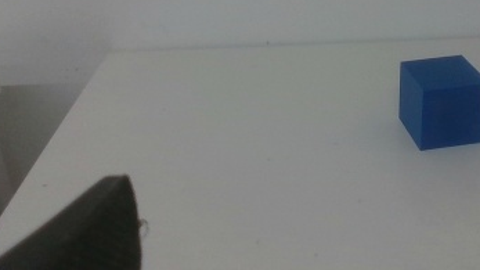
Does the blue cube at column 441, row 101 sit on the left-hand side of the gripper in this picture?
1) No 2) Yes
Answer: 1) No
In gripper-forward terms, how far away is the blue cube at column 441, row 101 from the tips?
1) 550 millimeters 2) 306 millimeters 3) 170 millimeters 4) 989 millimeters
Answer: 2) 306 millimeters
